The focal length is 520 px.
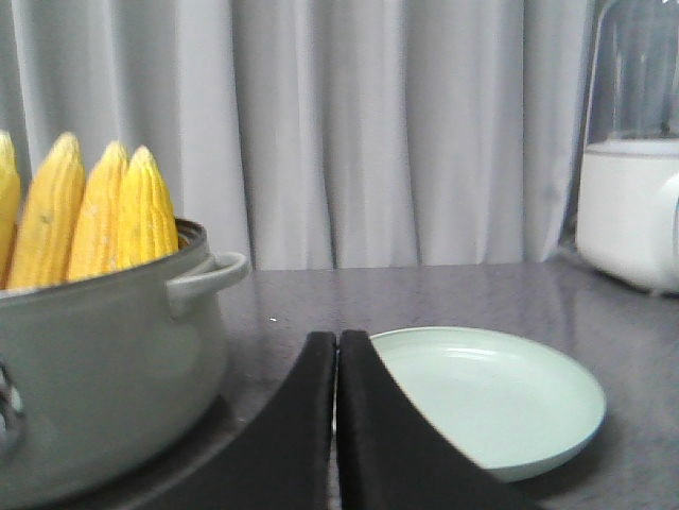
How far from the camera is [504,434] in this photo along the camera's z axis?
0.350 m

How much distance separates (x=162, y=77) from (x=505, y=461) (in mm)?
663

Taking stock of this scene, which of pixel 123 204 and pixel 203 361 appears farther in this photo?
pixel 123 204

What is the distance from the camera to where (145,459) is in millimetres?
333

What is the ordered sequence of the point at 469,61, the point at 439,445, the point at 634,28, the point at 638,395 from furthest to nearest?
1. the point at 469,61
2. the point at 634,28
3. the point at 638,395
4. the point at 439,445

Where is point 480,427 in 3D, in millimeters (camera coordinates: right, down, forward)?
(94, 127, 359)

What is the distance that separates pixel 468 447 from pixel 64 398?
0.240m

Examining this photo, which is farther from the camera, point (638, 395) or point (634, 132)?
point (634, 132)

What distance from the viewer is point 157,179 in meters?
0.437

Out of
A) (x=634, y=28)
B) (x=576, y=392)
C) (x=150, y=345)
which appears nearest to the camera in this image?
(x=150, y=345)

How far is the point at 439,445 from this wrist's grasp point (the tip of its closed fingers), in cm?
4.7

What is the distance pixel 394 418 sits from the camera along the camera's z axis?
8.2 cm

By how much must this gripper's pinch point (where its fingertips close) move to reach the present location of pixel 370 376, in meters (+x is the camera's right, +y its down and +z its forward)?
(0.005, -0.005, -0.025)

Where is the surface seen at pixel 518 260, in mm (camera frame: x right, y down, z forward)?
(264, 33, 789)

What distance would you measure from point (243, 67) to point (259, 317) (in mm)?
360

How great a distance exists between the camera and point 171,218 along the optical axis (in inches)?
16.78

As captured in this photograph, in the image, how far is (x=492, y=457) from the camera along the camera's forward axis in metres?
0.327

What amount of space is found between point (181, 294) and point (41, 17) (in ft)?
1.988

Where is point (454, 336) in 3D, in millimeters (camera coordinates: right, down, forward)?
(101, 86, 470)

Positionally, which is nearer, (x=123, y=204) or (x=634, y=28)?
(x=123, y=204)

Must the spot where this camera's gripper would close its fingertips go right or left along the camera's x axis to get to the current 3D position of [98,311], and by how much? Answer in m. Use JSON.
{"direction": "left", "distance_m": 0.134}

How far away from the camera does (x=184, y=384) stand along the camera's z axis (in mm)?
346

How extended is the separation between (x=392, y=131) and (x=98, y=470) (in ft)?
1.845

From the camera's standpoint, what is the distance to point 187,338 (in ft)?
1.147

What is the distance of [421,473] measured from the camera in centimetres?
6.7

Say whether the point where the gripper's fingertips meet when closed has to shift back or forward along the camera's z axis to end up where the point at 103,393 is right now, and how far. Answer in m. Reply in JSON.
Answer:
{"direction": "forward", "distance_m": 0.182}

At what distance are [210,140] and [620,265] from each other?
55.6 cm
